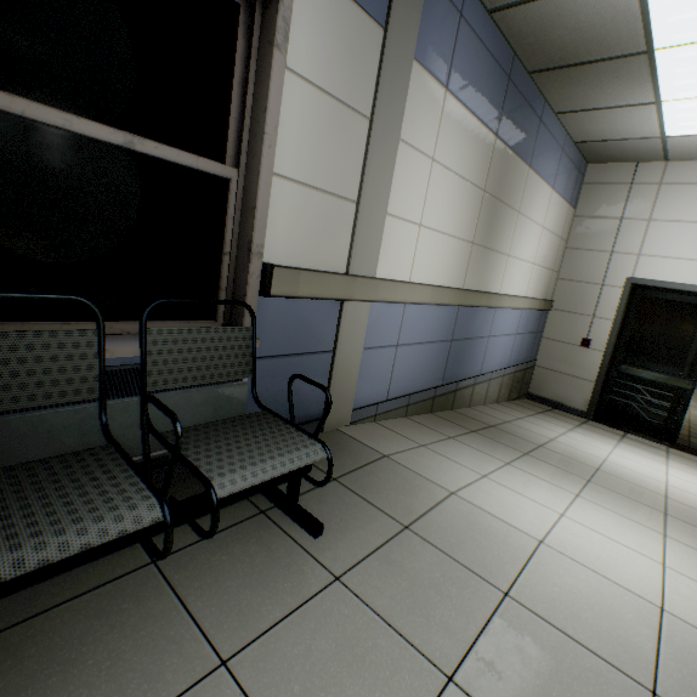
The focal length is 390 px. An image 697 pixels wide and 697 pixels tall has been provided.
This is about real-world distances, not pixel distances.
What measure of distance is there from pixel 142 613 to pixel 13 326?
114cm

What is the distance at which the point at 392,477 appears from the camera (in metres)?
2.38

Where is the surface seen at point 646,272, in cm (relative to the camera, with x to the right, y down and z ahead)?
(433, -111, 557)

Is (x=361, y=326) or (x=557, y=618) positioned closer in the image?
(x=557, y=618)

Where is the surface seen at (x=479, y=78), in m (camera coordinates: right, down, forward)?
(1.08, -2.24, 3.14)

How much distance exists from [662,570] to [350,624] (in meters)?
1.74

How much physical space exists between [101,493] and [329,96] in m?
2.15

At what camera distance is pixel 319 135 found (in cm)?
214

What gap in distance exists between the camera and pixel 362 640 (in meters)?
1.34

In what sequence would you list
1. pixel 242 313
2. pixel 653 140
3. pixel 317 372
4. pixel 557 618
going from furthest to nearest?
pixel 653 140 → pixel 317 372 → pixel 242 313 → pixel 557 618

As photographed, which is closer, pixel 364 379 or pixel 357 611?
pixel 357 611

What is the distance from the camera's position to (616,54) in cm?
319

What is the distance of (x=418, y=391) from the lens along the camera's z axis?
3808 millimetres

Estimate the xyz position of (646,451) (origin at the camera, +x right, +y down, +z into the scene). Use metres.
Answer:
(3.74, 1.28, 4.88)

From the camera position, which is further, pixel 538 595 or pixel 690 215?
pixel 690 215

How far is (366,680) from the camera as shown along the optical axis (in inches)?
47.9

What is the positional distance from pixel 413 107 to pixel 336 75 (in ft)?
2.49

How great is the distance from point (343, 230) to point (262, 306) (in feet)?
2.46

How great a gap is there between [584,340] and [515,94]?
13.1ft

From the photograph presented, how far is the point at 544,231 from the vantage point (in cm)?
531

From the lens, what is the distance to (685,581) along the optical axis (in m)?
1.97

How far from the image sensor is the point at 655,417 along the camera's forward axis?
19.1 feet

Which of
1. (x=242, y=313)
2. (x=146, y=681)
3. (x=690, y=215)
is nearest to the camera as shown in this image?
(x=146, y=681)
